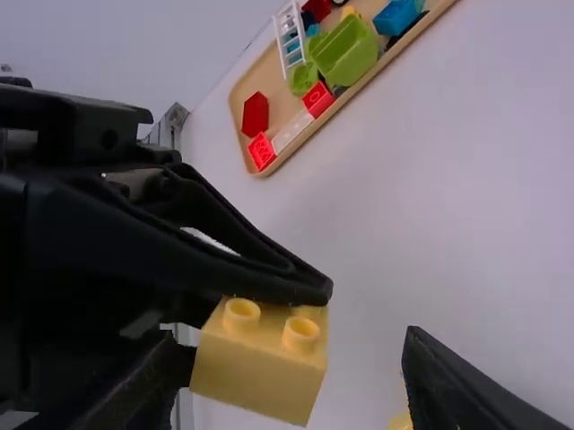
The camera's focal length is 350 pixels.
For a two-finger grasp, how wide is the yellow block? Answer in cm. Answer: 3.1 centimetres.
